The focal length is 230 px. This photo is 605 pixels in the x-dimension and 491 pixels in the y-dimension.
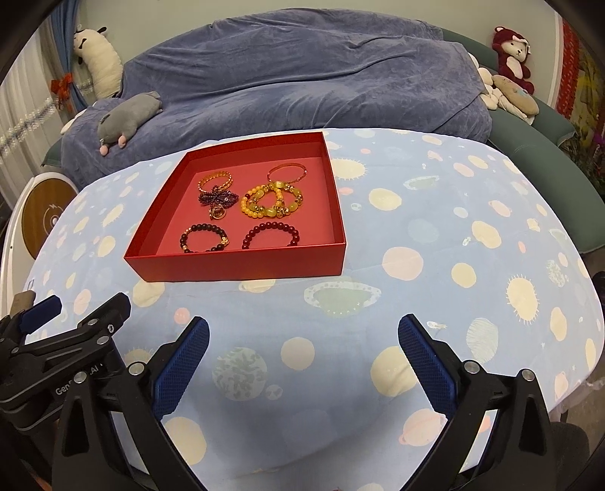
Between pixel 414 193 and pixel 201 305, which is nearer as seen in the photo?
pixel 201 305

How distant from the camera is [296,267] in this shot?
0.727 feet

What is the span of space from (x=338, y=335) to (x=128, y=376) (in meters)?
0.173

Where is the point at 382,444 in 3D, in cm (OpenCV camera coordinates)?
(6.2, 15.1, 13.2)

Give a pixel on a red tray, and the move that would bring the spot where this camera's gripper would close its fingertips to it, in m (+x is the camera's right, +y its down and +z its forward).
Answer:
[242,267], offset (-0.060, -0.024, 0.090)

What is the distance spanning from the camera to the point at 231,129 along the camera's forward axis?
78.4 cm

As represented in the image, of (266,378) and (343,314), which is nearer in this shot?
(266,378)

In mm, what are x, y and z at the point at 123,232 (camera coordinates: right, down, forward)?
(-304, -36, 309)

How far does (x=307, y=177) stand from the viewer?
0.340 m

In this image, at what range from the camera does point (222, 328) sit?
20.8cm

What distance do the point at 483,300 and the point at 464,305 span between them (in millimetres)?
29

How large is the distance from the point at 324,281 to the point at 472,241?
0.670 feet

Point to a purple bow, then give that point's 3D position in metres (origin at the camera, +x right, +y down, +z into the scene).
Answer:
[218, 191], at (-0.130, -0.096, 0.332)

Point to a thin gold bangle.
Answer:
(286,171)

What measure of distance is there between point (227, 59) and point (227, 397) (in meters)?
1.410

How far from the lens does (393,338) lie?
190 millimetres

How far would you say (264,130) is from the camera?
2.622ft

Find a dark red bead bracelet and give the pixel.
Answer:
[271, 235]

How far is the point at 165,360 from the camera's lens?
2.57 inches

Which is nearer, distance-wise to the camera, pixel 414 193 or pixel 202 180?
pixel 414 193

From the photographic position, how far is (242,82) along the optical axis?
958 mm

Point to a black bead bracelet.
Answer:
[204, 238]
